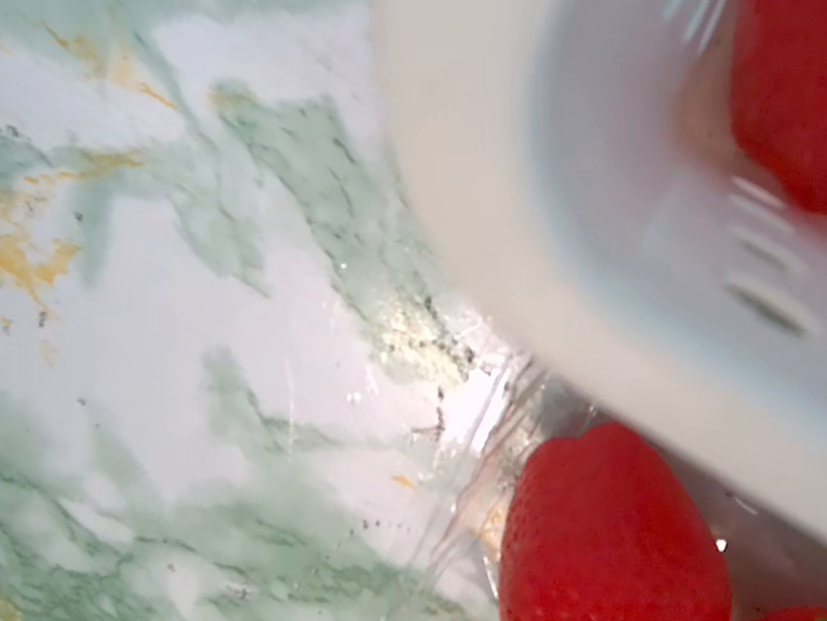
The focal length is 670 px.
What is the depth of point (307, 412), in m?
0.15
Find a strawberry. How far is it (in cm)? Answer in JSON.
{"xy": [615, 596], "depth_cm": 10.8}
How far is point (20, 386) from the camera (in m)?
0.17
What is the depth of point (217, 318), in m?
0.15
